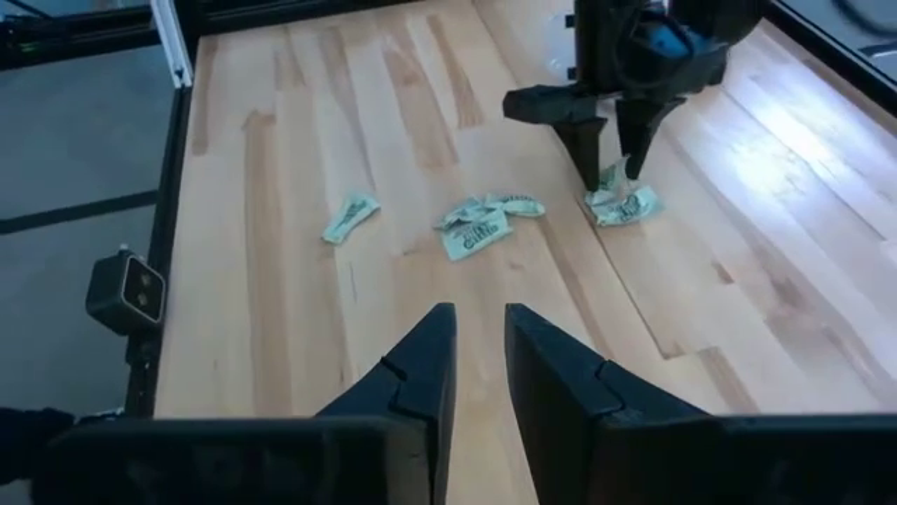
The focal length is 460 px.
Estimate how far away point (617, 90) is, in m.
0.365
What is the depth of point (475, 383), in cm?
32.4
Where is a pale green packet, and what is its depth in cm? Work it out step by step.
Pixel: (359, 205)
Edge pixels: (324, 239), (369, 197)
Size in pixels = sqrt((369 - 324)^2 + (239 - 197)^2) = 62 px
True size ≈ 5.7 cm
Depth = focal length * true size / size in pixels = 460 * 5.7 / 62 = 42.3 cm
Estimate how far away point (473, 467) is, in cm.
29.2
